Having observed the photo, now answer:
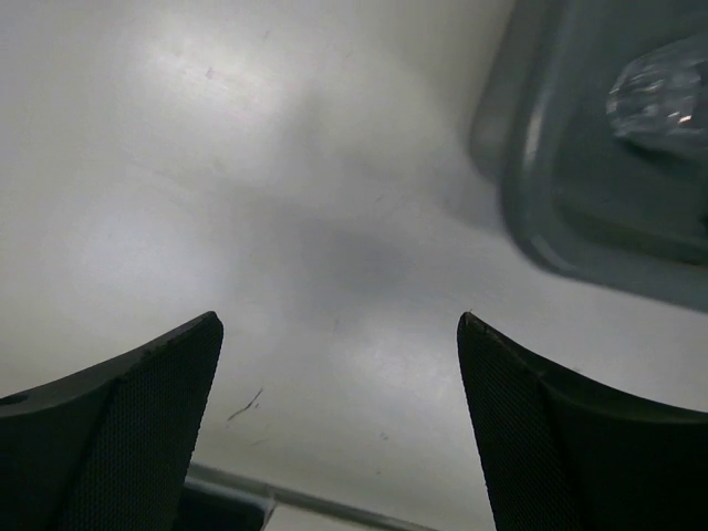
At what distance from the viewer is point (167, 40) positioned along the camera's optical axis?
0.876 feet

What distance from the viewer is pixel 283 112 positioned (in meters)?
0.29

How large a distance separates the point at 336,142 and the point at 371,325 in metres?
0.14

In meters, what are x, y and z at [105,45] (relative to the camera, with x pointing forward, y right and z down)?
(0.264, -0.153, -0.138)

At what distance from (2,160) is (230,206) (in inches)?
5.73

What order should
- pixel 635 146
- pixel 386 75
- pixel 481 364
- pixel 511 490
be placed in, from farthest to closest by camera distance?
1. pixel 635 146
2. pixel 386 75
3. pixel 481 364
4. pixel 511 490

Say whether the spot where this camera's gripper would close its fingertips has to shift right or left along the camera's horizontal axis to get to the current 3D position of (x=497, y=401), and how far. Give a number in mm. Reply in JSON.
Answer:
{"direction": "right", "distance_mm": 41}

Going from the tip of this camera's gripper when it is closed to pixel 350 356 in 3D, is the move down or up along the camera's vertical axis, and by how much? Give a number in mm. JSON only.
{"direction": "down", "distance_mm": 54}

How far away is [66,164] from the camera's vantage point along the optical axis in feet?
0.93

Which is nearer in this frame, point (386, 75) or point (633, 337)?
point (386, 75)

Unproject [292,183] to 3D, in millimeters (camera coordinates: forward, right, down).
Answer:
(304, -43, -60)

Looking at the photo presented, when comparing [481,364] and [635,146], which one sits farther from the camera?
[635,146]

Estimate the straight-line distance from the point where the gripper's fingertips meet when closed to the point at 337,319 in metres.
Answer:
0.19

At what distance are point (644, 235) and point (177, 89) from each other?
355 mm

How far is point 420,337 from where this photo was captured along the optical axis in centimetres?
35.5

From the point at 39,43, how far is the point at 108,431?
0.929 feet

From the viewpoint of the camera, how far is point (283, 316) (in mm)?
336

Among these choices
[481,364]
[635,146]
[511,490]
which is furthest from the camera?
[635,146]

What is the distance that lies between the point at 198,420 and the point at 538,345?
0.32 m

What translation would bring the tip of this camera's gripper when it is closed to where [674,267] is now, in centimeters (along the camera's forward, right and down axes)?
(4.5, 15.1, -1.8)

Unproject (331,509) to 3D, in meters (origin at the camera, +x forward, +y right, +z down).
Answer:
(0.402, -0.021, 0.223)

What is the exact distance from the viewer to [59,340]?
12.63 inches

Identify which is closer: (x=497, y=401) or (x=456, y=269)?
(x=497, y=401)

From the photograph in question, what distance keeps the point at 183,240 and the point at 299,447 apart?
0.20 metres

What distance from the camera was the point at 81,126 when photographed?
0.28 metres

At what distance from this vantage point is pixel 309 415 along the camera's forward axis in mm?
367

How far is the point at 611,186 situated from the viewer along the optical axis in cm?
32.6
